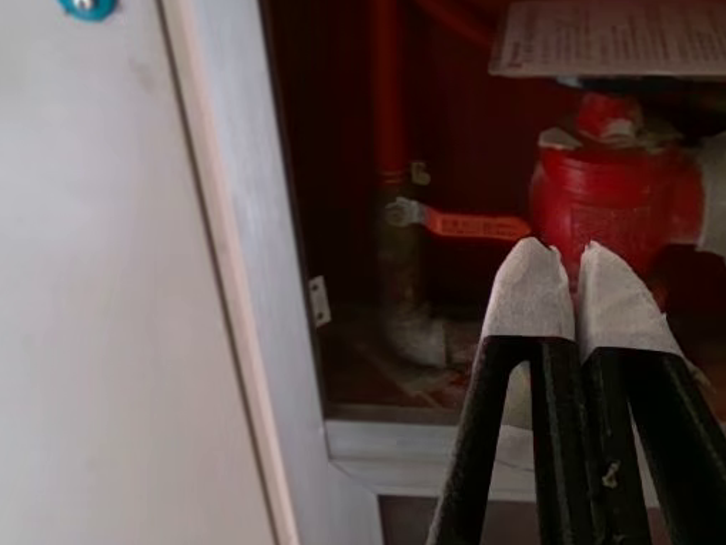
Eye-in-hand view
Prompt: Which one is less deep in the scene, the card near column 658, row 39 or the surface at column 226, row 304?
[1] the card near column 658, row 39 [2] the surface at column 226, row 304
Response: [1]

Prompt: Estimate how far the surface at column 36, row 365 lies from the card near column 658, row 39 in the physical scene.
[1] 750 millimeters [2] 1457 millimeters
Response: [1]

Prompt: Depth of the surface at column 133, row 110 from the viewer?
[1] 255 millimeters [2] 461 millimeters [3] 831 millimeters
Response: [3]

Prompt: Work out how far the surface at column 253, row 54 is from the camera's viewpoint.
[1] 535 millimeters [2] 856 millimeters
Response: [1]

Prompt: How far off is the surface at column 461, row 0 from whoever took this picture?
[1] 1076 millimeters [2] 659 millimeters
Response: [2]

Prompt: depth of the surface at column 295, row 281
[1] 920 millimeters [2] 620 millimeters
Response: [2]

